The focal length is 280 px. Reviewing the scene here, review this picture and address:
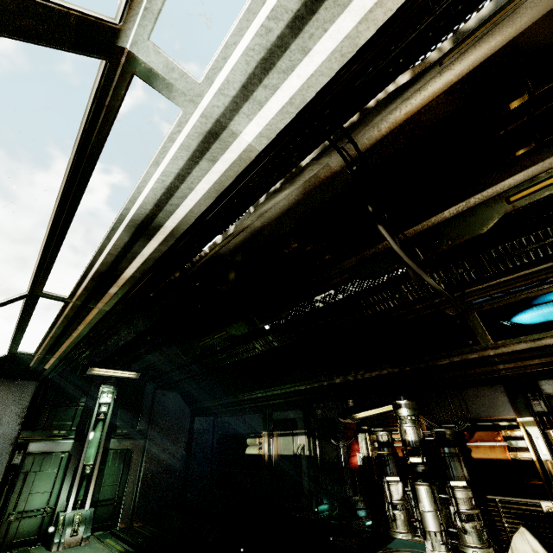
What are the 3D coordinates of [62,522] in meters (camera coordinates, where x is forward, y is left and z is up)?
(7.36, 5.69, -6.54)

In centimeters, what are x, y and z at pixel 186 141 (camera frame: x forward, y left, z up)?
(187, 61, 91)

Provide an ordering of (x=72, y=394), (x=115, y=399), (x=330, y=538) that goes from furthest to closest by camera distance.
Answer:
(x=115, y=399)
(x=72, y=394)
(x=330, y=538)

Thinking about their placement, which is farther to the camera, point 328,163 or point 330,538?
point 330,538

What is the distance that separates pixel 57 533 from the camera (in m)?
7.19

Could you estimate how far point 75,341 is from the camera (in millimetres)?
5441

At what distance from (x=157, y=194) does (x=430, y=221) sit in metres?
3.30

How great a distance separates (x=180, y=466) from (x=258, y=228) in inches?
424

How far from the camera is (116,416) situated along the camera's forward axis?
9625 mm

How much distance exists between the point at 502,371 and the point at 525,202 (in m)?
3.08

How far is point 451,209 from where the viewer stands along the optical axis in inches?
136

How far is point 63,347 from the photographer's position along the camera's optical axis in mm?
5758

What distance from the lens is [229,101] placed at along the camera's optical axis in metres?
1.66

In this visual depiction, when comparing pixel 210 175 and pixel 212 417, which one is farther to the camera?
pixel 212 417

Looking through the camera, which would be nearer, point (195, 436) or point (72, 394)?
point (72, 394)

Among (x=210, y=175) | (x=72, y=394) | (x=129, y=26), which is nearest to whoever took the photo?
(x=129, y=26)

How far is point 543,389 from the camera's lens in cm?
494

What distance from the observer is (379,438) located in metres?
5.27

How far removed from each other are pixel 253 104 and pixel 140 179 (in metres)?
1.05

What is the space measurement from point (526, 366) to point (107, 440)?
1148 centimetres

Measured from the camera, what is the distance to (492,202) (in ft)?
10.8

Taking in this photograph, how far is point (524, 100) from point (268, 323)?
5.04 meters

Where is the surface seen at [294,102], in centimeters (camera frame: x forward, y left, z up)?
(167, -11, 105)
